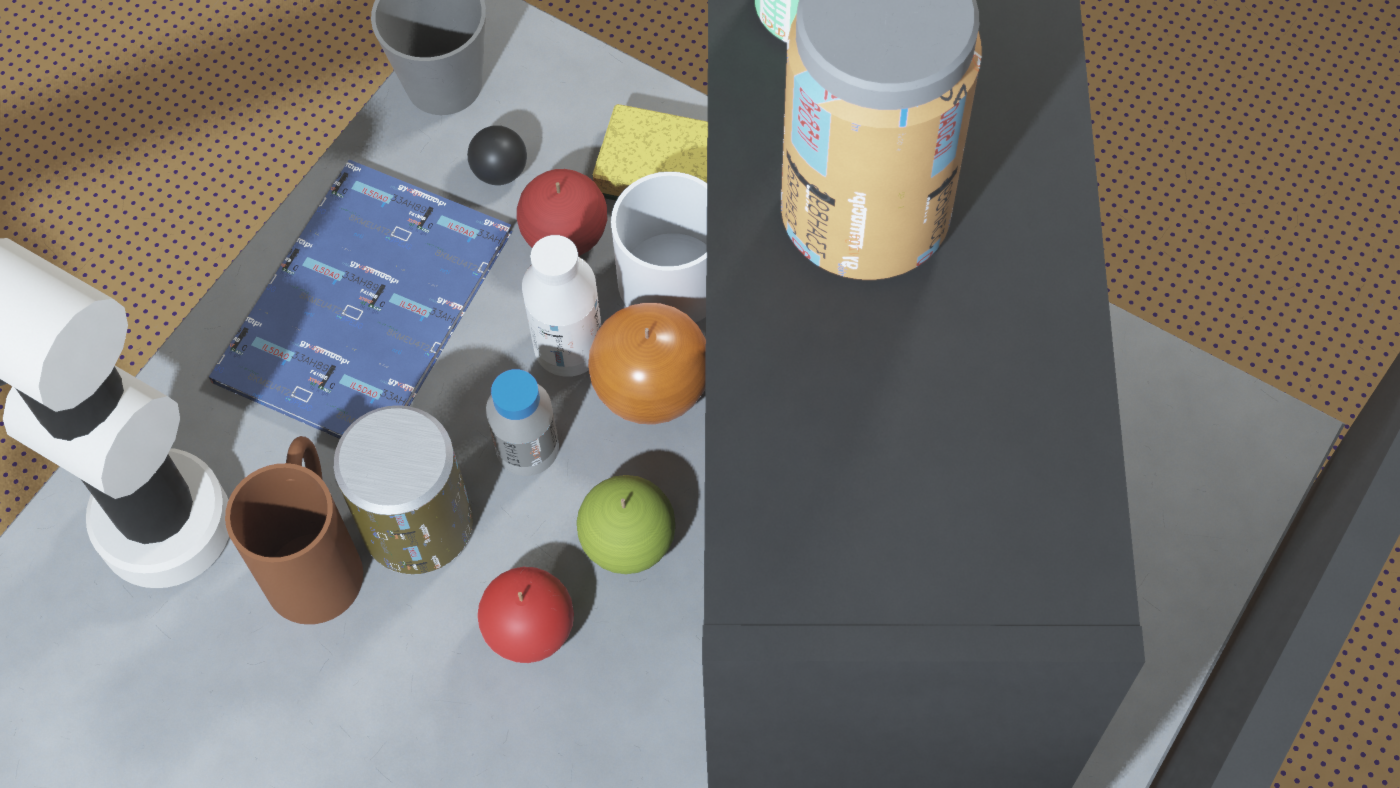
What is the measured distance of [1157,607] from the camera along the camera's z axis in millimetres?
1277

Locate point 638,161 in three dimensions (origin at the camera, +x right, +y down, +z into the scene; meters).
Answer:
(-0.044, -0.166, 1.402)

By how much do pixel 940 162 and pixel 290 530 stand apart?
69.1 cm

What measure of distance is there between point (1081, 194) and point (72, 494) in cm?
78.9

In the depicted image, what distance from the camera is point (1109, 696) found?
75.9 centimetres

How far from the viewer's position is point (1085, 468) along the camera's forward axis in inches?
29.80

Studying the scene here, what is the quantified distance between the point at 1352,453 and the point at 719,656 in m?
0.557

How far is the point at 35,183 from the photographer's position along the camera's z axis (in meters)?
2.410

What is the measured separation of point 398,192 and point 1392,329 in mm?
1349

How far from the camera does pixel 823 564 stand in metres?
0.741

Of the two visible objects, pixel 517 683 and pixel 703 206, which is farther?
pixel 703 206

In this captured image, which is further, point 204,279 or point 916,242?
point 204,279

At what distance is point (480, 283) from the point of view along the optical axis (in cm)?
139.1

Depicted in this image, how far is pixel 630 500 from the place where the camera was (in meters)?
1.252

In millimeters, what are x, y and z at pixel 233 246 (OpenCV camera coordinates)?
(-561, -177, 2366)

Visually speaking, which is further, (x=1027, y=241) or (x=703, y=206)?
(x=703, y=206)

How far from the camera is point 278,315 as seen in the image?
137.2 centimetres
